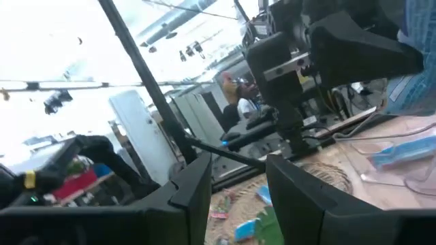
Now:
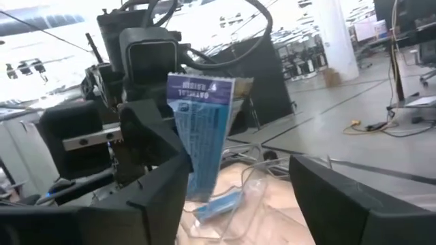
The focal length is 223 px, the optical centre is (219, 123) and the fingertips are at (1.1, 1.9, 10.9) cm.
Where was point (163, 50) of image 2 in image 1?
out of view
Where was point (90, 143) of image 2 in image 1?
[285, 71]
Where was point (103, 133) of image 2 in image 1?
[294, 61]
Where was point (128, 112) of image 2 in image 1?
[320, 31]
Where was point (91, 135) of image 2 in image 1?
[284, 64]
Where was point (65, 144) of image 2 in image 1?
[266, 75]
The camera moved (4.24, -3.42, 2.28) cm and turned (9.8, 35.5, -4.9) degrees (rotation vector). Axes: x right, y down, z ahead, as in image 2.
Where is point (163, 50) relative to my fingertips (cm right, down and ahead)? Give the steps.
In image 1: out of view, so can't triangulate
Estimated depth: about 20.9 cm
Right of the camera = (x - centre x) * depth / focal length = (163 - 219) * 20.9 / 223 = -5.2 cm
Down from the camera = (y - centre y) * depth / focal length = (50 - 123) * 20.9 / 223 = -6.8 cm
Offset = (right, down, depth) - fingertips = (-5.2, -6.8, 20.9) - (1.1, 1.9, 10.9) = (-6.3, -8.7, 10.0) cm
Would the fingertips close on that exact spot? no
